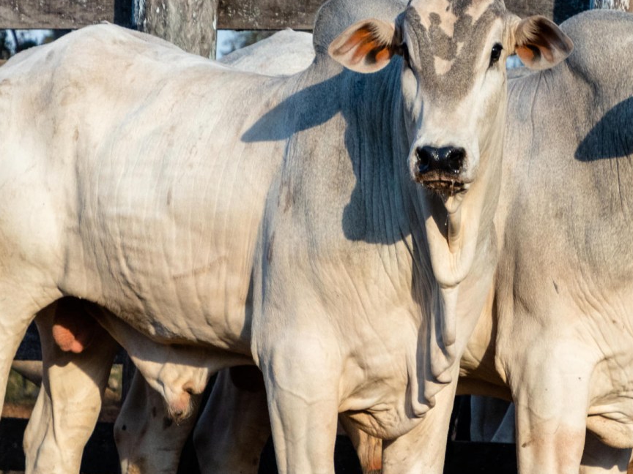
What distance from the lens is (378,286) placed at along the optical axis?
29.7 feet

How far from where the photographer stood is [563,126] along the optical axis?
10114mm

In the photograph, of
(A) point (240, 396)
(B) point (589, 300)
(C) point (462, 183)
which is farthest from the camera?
(A) point (240, 396)

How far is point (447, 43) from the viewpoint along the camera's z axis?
8362 mm

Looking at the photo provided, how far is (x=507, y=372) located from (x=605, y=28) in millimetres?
1324

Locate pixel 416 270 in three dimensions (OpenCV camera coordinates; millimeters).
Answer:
(313, 104, 9065)

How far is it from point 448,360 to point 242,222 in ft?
3.66

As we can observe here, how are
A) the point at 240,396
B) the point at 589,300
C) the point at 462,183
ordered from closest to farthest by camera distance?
the point at 462,183 < the point at 589,300 < the point at 240,396

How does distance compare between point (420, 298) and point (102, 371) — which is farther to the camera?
point (102, 371)

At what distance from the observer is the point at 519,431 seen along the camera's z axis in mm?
9549

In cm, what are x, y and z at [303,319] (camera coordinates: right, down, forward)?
(-4, 26, 909)

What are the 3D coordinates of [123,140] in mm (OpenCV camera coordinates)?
(-687, -343, 10338)

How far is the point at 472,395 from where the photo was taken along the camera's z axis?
40.6 ft

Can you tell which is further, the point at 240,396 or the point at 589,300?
the point at 240,396

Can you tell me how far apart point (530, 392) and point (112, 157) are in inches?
71.8

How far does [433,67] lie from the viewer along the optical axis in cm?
834

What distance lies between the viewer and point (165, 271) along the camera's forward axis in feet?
33.1

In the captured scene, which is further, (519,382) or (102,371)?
(102,371)

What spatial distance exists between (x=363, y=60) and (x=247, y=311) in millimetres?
1301

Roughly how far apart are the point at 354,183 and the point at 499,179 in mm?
464

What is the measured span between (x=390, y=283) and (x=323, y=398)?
16.4 inches

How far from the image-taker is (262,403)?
11570 mm

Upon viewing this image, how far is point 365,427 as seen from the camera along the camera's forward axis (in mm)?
9631
